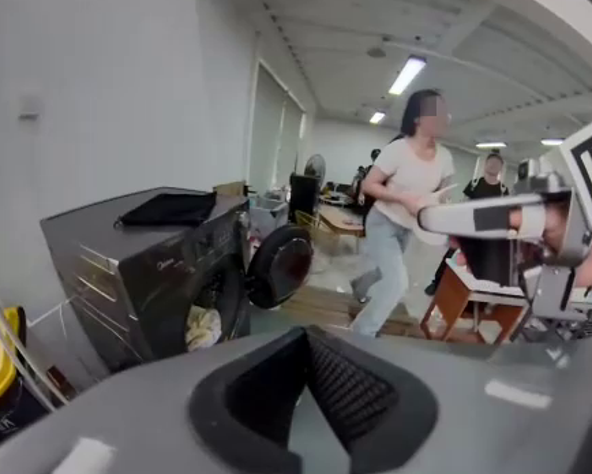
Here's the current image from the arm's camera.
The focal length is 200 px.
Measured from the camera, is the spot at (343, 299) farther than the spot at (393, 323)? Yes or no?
Yes
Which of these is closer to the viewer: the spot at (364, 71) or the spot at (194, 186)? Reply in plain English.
It looks like the spot at (194, 186) is nearer.
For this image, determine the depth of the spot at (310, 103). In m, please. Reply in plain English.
Depth: 4.45 m.
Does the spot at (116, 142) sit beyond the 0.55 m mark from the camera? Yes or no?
Yes
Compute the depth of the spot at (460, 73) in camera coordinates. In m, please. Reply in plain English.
It's about 1.84 m away.
